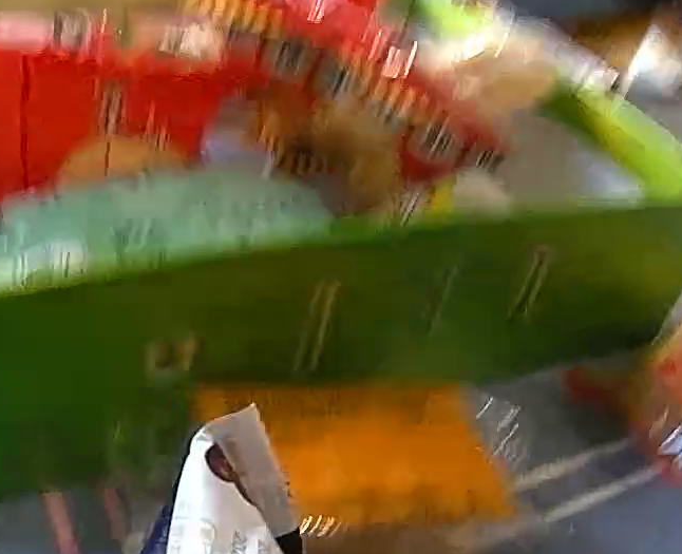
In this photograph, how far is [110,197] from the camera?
0.678 feet

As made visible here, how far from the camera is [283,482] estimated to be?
0.462ft

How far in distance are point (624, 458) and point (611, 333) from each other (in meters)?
0.049

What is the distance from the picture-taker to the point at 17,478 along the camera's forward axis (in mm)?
174

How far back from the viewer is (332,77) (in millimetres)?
207

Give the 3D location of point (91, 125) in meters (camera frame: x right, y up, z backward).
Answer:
(-0.070, 0.045, -0.219)

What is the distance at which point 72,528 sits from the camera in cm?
17.7

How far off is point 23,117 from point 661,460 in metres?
0.222

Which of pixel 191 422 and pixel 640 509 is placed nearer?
pixel 191 422

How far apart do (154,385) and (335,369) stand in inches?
2.00

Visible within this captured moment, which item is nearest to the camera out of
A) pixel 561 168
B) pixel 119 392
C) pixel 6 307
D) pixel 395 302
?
pixel 6 307

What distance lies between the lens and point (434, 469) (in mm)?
175

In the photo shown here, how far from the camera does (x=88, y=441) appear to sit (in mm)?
179

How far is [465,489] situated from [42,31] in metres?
0.164

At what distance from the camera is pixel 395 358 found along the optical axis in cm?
21.7

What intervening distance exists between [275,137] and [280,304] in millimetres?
73

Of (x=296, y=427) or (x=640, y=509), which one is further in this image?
(x=640, y=509)

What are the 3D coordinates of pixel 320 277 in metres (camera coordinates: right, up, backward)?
(-0.005, 0.000, -0.184)

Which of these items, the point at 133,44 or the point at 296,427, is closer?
the point at 296,427

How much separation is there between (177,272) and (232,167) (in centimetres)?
7.5

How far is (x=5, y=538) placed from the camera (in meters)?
0.170

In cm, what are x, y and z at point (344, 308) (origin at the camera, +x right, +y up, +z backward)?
(0.1, -0.8, -19.5)

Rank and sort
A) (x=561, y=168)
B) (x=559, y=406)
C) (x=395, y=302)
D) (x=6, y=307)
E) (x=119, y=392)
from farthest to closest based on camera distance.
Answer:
(x=561, y=168) → (x=559, y=406) → (x=395, y=302) → (x=119, y=392) → (x=6, y=307)
